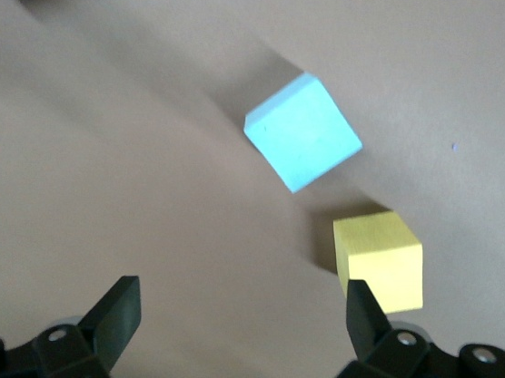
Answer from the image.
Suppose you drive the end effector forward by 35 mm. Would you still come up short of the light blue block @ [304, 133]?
yes
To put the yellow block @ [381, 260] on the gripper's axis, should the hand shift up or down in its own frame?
It's down.
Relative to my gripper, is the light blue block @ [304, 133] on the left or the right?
Going by the photo, right.
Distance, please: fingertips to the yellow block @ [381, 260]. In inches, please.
Around 6.0 in, I'd say.
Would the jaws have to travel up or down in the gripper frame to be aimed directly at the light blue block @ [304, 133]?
It's up in the gripper's frame.
